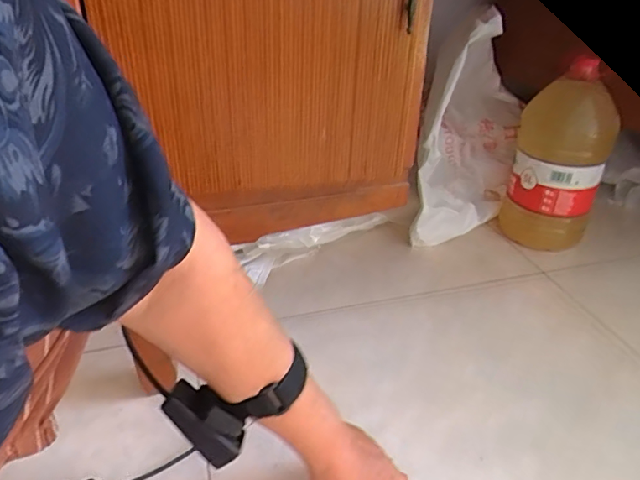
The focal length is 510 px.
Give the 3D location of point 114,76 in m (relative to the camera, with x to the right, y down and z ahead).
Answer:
(-0.098, -0.078, 0.243)

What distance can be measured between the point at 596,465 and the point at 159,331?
50.9 cm

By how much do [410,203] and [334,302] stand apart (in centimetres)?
31.8

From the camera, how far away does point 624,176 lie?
1157 millimetres

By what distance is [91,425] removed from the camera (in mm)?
586

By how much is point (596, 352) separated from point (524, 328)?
10.0cm

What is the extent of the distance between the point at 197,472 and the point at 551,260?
2.342 ft

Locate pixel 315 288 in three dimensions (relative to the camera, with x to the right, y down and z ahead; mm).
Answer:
(-7, 79, 834)

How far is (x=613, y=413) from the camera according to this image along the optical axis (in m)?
0.626

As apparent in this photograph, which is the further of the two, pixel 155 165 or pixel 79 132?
pixel 155 165

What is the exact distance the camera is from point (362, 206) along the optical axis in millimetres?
582

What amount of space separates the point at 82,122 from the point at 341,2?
1.024 ft

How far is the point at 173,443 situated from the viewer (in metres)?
0.580

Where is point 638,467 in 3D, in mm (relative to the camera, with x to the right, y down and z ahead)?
(355, 254, 564)

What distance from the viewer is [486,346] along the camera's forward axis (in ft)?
2.412

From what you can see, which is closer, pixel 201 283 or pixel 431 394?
pixel 201 283

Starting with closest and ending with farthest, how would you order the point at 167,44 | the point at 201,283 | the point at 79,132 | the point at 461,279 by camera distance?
1. the point at 79,132
2. the point at 201,283
3. the point at 167,44
4. the point at 461,279

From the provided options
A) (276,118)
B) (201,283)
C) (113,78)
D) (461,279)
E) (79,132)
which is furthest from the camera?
(461,279)

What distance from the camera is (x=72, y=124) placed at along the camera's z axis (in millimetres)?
206

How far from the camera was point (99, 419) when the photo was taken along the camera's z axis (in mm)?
596

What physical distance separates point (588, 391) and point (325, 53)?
536mm

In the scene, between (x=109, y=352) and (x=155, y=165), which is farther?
(x=109, y=352)

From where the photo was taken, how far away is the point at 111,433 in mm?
579
